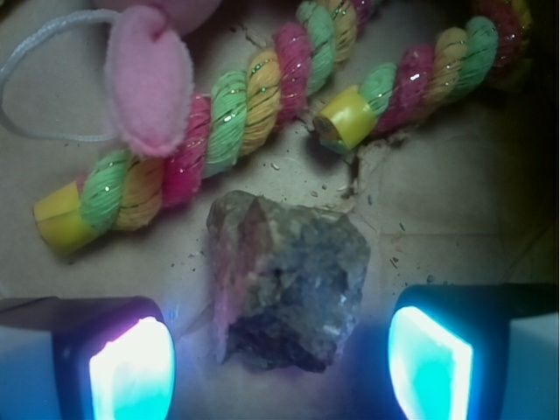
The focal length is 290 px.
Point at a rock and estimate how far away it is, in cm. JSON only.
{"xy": [285, 284], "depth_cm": 4.7}
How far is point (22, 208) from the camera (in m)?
0.07
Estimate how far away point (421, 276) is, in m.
0.08
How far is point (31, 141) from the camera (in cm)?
6.6
